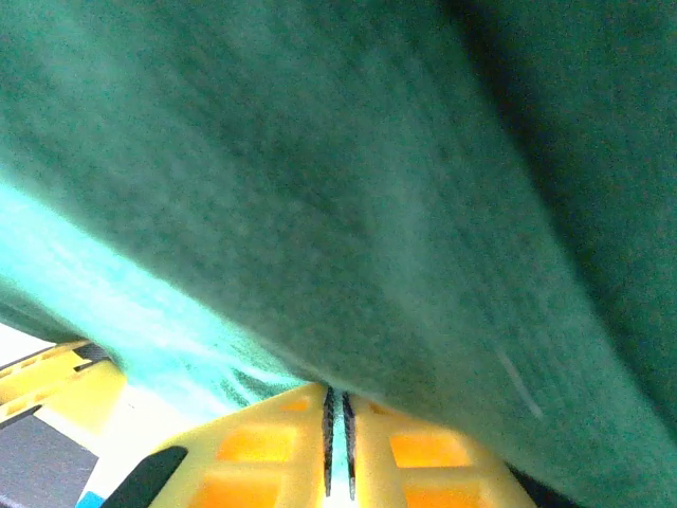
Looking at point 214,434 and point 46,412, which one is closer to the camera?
point 214,434

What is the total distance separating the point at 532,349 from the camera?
0.227 ft

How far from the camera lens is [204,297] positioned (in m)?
0.099

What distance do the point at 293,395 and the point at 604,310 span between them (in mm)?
57

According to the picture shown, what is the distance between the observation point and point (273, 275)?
0.084 m

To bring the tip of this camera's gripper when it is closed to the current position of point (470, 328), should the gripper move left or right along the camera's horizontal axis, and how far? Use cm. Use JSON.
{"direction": "right", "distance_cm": 2.2}

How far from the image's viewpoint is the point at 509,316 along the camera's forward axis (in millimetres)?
68

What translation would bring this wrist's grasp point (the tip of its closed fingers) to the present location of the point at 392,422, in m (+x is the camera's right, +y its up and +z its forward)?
(0.008, 0.005, -0.023)

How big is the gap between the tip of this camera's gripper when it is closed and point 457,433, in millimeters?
31

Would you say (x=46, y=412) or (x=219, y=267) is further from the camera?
(x=46, y=412)

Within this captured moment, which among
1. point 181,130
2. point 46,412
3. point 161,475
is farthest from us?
point 46,412

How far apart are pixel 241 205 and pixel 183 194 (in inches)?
0.54

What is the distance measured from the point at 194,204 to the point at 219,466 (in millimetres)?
48

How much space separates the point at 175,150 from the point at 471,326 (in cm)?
6.3

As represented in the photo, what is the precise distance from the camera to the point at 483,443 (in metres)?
0.065

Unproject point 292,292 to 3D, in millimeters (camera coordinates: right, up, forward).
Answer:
(-9, -8, 84)

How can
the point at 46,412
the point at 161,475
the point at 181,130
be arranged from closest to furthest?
the point at 161,475 < the point at 181,130 < the point at 46,412

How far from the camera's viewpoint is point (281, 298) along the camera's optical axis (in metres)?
0.086

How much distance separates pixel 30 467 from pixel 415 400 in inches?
7.05

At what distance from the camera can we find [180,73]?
2.78 inches

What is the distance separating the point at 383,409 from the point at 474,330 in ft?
0.073

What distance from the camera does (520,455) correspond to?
2.39 inches

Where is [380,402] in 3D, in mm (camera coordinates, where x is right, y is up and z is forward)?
(8, -28, 78)

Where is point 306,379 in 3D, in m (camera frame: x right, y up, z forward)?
(-0.007, -0.029, 0.098)

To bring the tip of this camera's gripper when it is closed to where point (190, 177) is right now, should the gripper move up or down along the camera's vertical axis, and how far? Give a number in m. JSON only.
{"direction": "up", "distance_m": 0.048}

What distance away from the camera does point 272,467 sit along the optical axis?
0.059 metres

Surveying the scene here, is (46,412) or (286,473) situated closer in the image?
(286,473)
